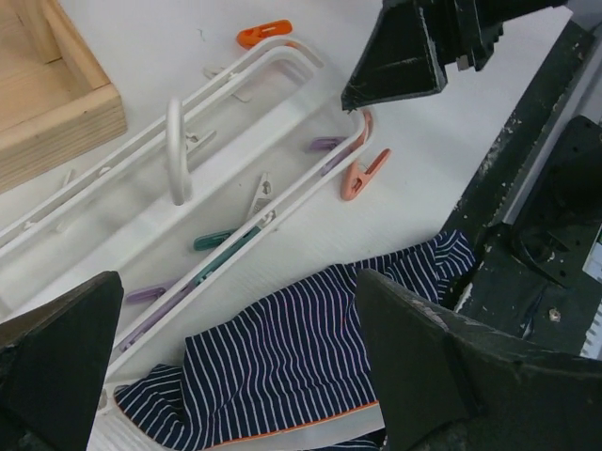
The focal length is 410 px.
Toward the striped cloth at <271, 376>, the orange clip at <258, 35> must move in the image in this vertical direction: down.
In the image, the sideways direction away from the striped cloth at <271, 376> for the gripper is left.
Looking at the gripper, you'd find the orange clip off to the right in this shot.
